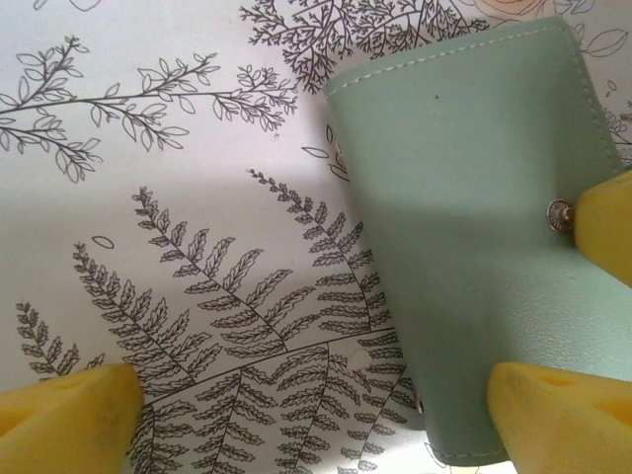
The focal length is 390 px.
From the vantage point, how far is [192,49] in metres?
0.101

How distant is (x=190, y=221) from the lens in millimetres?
99

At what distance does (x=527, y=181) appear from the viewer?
0.098 meters

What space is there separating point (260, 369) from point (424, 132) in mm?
75

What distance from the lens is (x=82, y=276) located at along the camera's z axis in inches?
3.64

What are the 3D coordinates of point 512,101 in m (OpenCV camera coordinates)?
(0.050, -0.035, 0.099)

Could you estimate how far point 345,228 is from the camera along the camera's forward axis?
11.0 centimetres

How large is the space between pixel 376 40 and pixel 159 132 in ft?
0.225

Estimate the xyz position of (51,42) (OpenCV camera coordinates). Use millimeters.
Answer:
(-65, -47, 93)

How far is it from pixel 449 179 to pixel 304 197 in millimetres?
39

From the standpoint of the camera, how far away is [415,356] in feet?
0.326

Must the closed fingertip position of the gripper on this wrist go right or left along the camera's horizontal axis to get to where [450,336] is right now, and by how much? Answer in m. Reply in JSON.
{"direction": "right", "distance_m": 0.031}

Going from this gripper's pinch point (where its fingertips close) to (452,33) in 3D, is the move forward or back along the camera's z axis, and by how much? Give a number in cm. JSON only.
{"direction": "forward", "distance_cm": 2.8}

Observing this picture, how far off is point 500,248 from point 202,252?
0.250 feet

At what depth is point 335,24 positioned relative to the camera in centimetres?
11.1

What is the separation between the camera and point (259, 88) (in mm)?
105

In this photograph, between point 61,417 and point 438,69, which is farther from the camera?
point 438,69

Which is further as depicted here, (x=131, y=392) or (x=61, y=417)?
(x=131, y=392)

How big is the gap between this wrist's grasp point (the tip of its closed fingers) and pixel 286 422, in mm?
22

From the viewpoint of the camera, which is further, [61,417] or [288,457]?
[288,457]

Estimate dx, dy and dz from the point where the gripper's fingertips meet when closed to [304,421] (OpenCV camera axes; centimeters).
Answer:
(-0.6, 1.6, 1.2)

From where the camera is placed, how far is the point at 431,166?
0.318 ft

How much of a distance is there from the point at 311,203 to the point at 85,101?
0.204ft

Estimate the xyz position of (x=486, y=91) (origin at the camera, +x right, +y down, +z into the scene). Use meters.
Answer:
(0.043, -0.038, 0.098)
